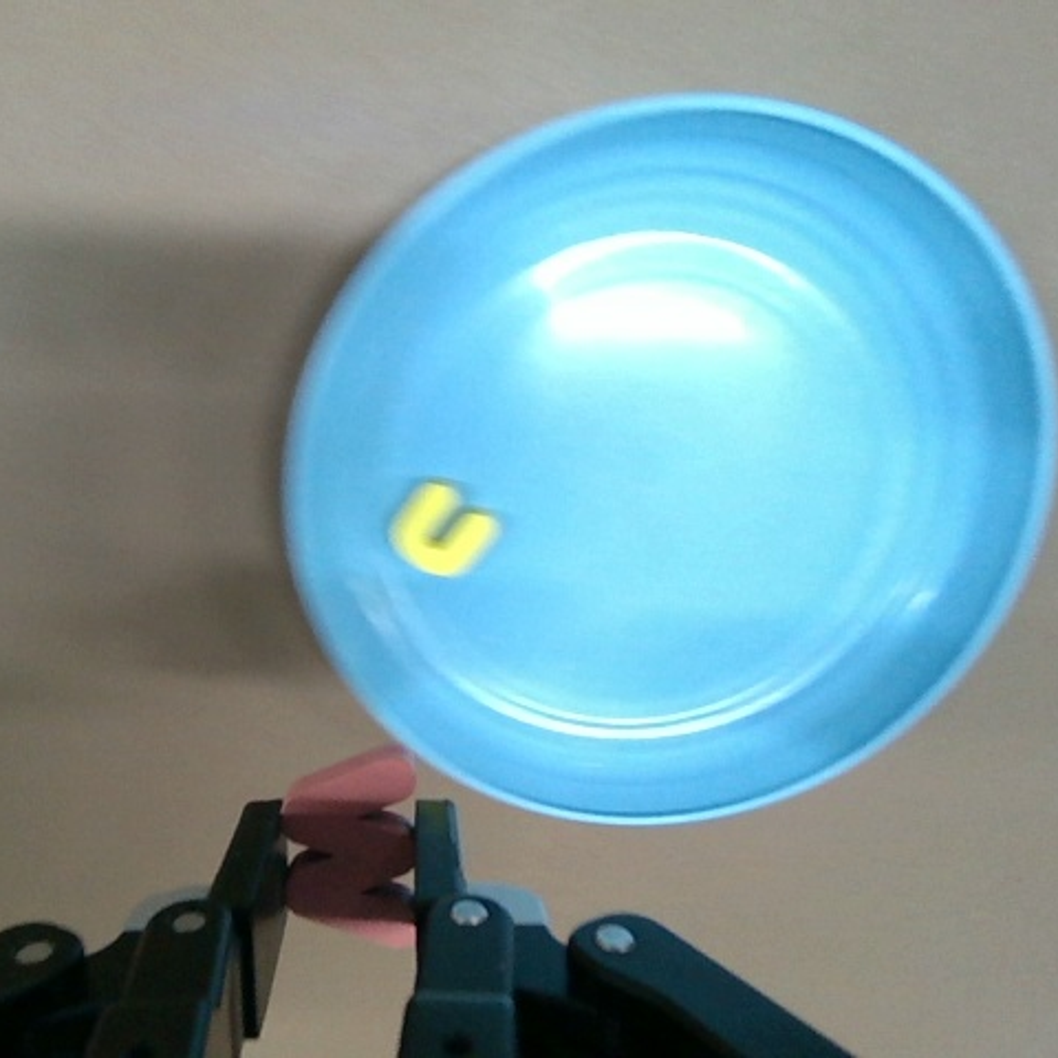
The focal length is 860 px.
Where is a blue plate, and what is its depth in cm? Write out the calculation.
Position in the image: (673, 435)
Opposite edges: (303, 592), (1041, 324)
Apparent size = √((1041 - 303)² + (592 - 324)²) = 785 px
Actual size ≈ 19.5 cm
Depth = focal length · actual size / apparent size = 860 · 19.5 / 785 = 21.4 cm
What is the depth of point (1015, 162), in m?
0.216
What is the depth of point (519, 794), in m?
0.252
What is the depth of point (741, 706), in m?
0.256
